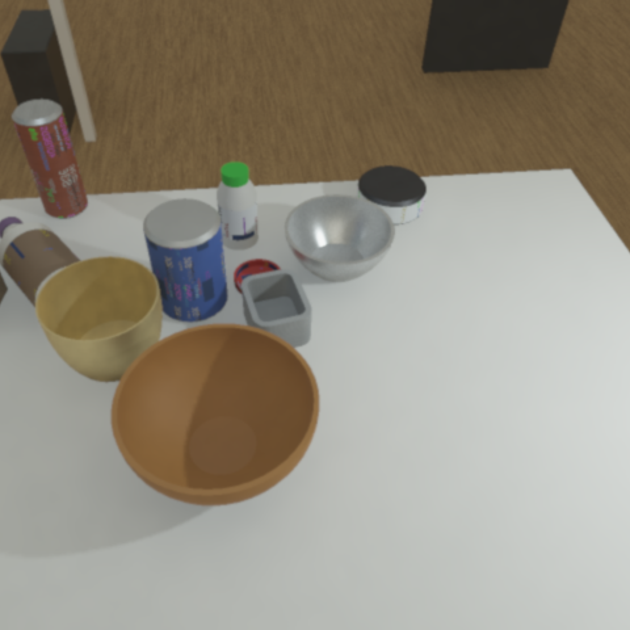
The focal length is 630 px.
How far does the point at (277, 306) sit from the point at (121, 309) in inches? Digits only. 6
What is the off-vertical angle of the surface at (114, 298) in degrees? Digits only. 15
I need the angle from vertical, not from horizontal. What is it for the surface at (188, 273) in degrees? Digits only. 0
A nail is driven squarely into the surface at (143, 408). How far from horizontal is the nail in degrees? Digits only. 34
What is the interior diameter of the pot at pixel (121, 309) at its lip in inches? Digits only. 4
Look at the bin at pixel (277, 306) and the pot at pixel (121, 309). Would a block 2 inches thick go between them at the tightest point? Yes
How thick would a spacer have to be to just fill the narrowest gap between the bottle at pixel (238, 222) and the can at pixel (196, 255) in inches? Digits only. 2
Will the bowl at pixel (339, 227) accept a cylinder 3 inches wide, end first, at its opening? Yes
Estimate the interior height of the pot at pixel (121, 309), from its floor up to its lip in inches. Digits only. 3
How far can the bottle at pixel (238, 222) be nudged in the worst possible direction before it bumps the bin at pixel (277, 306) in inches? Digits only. 3
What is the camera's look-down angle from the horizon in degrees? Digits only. 47
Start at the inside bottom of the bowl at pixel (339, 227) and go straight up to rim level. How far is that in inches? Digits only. 2
